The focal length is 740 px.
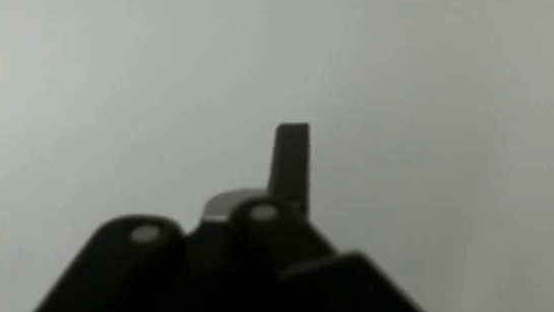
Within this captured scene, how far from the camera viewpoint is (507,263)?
35.5cm

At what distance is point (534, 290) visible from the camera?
1.168ft

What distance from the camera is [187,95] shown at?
340 mm

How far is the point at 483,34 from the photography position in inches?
14.63

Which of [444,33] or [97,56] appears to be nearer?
[97,56]

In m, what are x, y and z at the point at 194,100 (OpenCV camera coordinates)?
(-0.037, -0.026, 0.340)

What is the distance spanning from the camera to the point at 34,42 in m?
0.332

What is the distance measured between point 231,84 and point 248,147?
31mm

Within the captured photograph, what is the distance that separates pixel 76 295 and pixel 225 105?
242 mm

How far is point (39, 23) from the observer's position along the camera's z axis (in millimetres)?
333

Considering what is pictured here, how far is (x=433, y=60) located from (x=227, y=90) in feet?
0.345

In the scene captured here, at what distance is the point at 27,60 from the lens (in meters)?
0.330

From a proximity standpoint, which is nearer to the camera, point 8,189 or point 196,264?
point 196,264

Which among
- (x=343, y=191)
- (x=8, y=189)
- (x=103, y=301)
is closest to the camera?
(x=103, y=301)

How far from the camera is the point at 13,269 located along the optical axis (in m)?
0.317

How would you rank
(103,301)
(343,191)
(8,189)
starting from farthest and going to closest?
1. (343,191)
2. (8,189)
3. (103,301)

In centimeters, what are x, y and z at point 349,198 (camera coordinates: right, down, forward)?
(3.4, 2.0, 34.6)

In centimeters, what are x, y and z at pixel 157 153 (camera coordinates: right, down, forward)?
(-5.3, -0.2, 33.4)

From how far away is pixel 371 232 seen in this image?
34.6 centimetres

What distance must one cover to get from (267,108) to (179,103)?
0.040 metres

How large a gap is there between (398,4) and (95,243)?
0.915 feet

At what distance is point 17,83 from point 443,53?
20.2cm

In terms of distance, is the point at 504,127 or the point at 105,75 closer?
the point at 105,75
